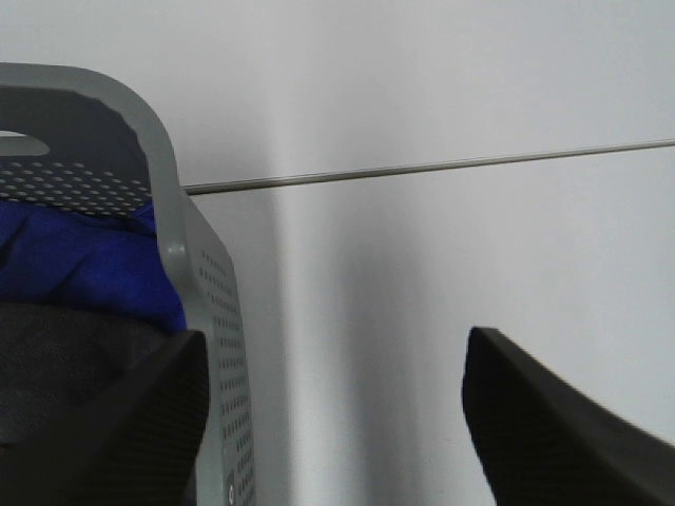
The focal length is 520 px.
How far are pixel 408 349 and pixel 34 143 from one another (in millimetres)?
257

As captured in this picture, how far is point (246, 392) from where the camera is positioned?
13.23 inches

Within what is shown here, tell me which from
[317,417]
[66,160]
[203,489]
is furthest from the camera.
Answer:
[317,417]

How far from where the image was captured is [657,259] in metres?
0.377

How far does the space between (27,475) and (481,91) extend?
1.319ft

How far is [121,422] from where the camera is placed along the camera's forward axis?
0.079m

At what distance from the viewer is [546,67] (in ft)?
1.358

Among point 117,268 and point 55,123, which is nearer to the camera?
point 55,123

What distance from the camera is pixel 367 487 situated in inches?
13.50

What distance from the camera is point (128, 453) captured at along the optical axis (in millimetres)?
77

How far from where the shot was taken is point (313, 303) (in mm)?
372

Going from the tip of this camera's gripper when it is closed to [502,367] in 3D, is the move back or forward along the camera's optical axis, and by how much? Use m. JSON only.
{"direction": "back", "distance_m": 0.022}

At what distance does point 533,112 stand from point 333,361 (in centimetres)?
24.2

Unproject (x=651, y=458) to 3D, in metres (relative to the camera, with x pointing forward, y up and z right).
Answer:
(0.070, -0.030, 0.042)

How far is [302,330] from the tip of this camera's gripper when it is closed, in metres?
0.251

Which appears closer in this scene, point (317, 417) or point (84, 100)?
point (84, 100)

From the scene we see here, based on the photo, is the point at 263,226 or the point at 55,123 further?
the point at 263,226

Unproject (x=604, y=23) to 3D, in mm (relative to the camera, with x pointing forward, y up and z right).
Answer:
(423, 166, 217)

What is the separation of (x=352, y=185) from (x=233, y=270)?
109mm

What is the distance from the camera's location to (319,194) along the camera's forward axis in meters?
0.391

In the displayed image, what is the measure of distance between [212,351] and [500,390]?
137 mm

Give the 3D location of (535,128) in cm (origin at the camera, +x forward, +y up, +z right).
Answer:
(40.2, 7.8, 15.3)

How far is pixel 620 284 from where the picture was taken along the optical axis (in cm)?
37.3

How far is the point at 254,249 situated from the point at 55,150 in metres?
0.160

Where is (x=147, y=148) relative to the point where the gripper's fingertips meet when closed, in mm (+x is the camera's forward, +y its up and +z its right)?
(71, 62, -69)

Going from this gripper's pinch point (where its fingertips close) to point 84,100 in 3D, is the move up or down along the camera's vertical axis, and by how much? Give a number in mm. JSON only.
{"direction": "up", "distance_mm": 81}

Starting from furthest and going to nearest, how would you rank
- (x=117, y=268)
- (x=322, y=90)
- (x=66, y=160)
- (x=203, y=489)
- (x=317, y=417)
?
(x=322, y=90) → (x=317, y=417) → (x=117, y=268) → (x=66, y=160) → (x=203, y=489)
